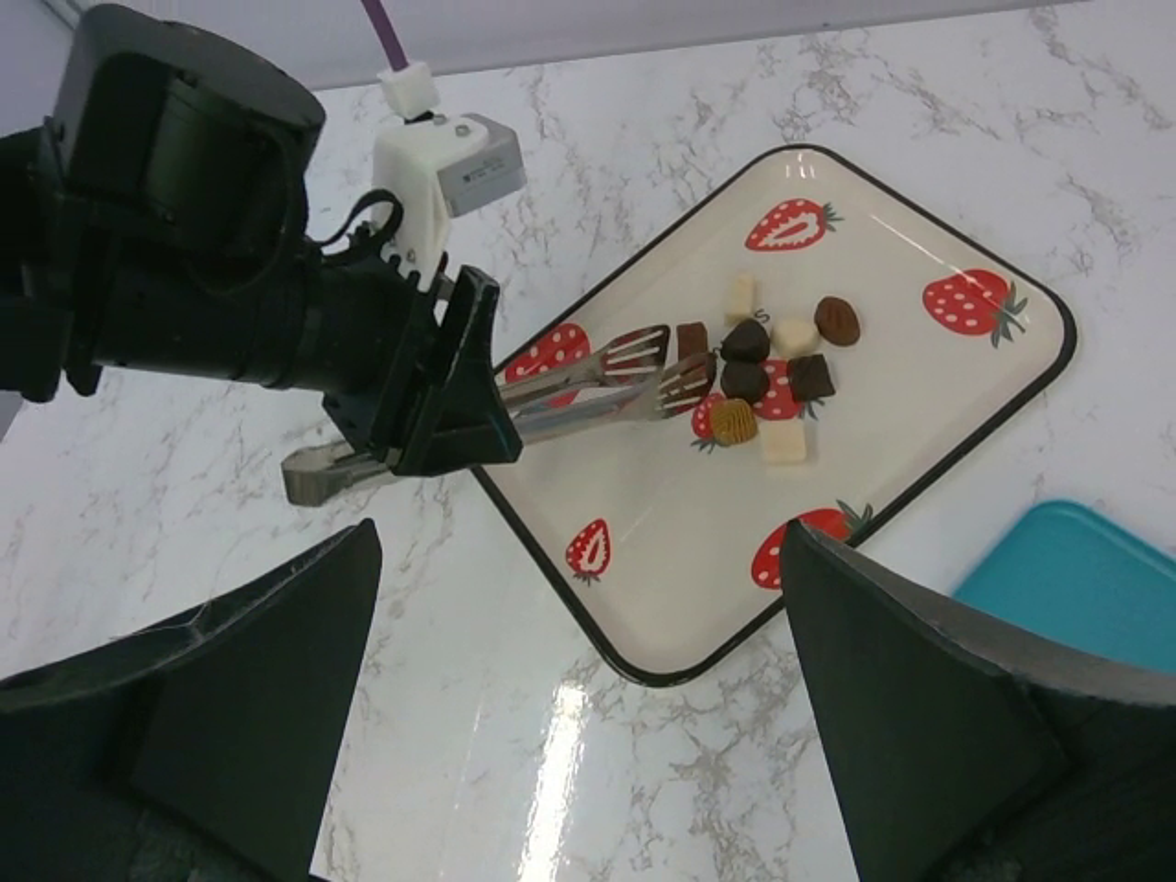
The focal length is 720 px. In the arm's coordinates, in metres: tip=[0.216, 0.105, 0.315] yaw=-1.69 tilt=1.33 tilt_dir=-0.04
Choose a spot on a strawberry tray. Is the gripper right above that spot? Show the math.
Strawberry tray: pixel (919, 414)
Going straight down, the gripper lands at: (744, 701)
Offset right in the image ≈ 0.125 m
Offset up in the image ≈ 0.163 m
Image right, in the arm's axes = (cos(yaw), sin(yaw)) = (cos(-1.69), sin(-1.69)) = (-0.119, -0.993)
Image up, in the arm's axes = (-sin(yaw), cos(yaw)) = (0.993, -0.119)
Move = offset right · image right + offset up · image up = 0.125 · (-0.119, -0.993) + 0.163 · (0.993, -0.119) = (0.147, -0.144) m
New position = tip + move = (0.216, 0.105) + (0.147, -0.144) = (0.363, -0.039) m
Distance to move = √(0.147² + (-0.144)²) = 0.206 m
Lined up (within 0.02 m)? 0.206 ≥ 0.02, so no
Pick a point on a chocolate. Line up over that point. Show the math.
Chocolate: pixel (743, 381)
Going straight down, the gripper lands at: (744, 701)
Offset right in the image ≈ 0.021 m
Offset up in the image ≈ 0.199 m
Image right, in the arm's axes = (cos(yaw), sin(yaw)) = (cos(-1.69), sin(-1.69)) = (-0.119, -0.993)
Image up, in the arm's axes = (-sin(yaw), cos(yaw)) = (0.993, -0.119)
Move = offset right · image right + offset up · image up = 0.021 · (-0.119, -0.993) + 0.199 · (0.993, -0.119) = (0.195, -0.045) m
New position = tip + move = (0.216, 0.105) + (0.195, -0.045) = (0.411, 0.060) m
Distance to move = √(0.195² + (-0.045)²) = 0.200 m
Lined up before the move (within 0.02 m)? 0.200 ≥ 0.02, so no
